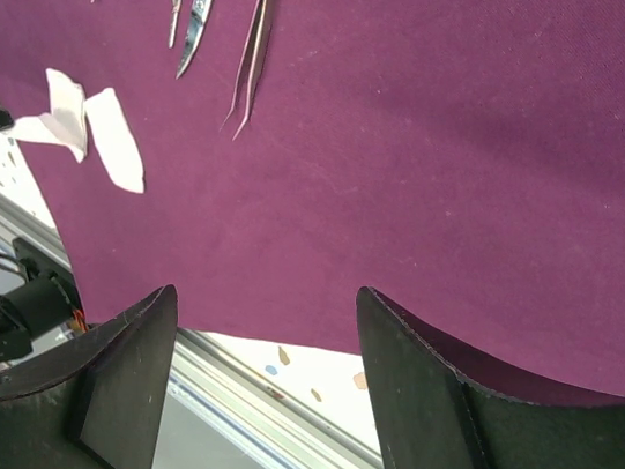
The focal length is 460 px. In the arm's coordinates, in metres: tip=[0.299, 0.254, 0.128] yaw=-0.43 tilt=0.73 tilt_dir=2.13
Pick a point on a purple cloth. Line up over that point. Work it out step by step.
Purple cloth: at (431, 155)
Going straight down, the gripper lands at: (403, 192)
Offset right in the image ≈ 0.011 m
Offset up in the image ≈ 0.022 m
Image right, in the arm's axes = (cos(yaw), sin(yaw)) = (cos(-0.43), sin(-0.43)) = (0.909, -0.417)
Image up, in the arm's axes = (-sin(yaw), cos(yaw)) = (0.417, 0.909)
Move = offset right × image right + offset up × image up = 0.011 × (0.909, -0.417) + 0.022 × (0.417, 0.909) = (0.019, 0.015) m
New position = tip + move = (0.299, 0.254) + (0.019, 0.015) = (0.318, 0.269) m
Length of the move = √(0.019² + 0.015²) = 0.024 m
Lined up before the move (within 0.02 m)? 0.024 ≥ 0.02, so no
